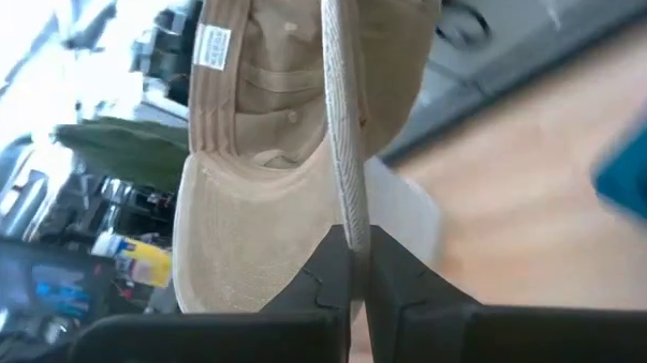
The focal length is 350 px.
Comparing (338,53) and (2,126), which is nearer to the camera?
(338,53)

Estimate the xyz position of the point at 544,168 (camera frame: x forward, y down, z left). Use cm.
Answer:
(30.5, -1.1, -19.4)

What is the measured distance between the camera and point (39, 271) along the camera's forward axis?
787 mm

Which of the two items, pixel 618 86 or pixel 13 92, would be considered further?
pixel 13 92

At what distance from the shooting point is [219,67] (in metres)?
0.203

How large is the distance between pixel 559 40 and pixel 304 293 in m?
0.374

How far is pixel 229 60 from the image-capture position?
203 millimetres

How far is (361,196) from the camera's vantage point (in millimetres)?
91

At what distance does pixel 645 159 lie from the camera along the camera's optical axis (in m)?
0.196

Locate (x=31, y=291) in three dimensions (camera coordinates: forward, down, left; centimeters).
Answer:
(80.2, 25.9, 68.4)

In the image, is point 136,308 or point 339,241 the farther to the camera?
point 136,308

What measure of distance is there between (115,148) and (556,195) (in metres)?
0.366

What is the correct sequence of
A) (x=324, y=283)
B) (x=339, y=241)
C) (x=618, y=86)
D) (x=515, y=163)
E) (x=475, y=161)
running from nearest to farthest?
(x=324, y=283)
(x=339, y=241)
(x=618, y=86)
(x=515, y=163)
(x=475, y=161)

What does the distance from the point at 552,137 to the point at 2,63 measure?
4799 millimetres

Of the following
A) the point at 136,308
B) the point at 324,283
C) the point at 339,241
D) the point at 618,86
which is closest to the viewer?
the point at 324,283

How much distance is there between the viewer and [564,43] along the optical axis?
316 millimetres

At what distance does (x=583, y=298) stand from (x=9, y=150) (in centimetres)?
486.4

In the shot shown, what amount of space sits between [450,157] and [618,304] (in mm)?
220

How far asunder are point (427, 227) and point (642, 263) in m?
0.173

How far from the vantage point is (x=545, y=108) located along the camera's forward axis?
1.070 feet

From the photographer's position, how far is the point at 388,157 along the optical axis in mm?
513

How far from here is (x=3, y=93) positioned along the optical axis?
3.508 metres

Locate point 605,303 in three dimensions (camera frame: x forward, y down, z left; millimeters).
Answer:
(232, 82, -189)
